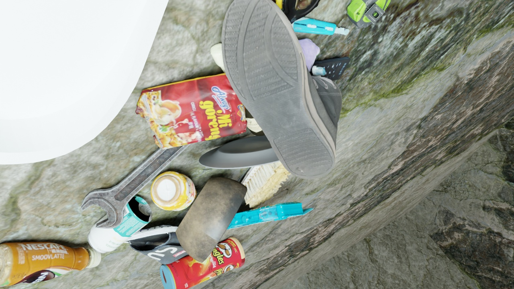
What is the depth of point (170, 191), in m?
0.594
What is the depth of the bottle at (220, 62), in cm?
51.9
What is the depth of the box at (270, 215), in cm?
86.5
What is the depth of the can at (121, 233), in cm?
61.1
